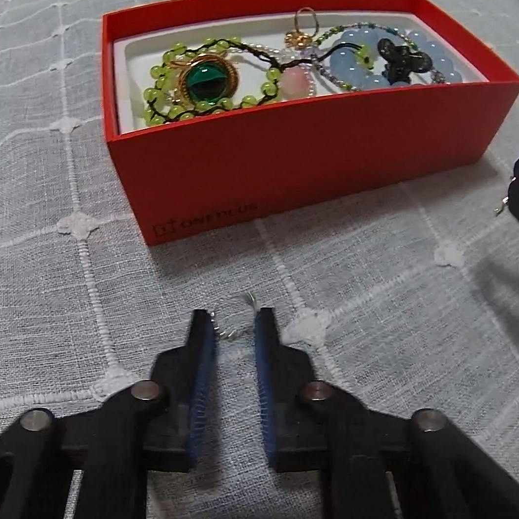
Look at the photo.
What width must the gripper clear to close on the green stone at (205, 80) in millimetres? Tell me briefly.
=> It's about 15 millimeters across.
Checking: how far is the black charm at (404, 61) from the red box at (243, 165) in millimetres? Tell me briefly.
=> I'd say 85 millimeters.
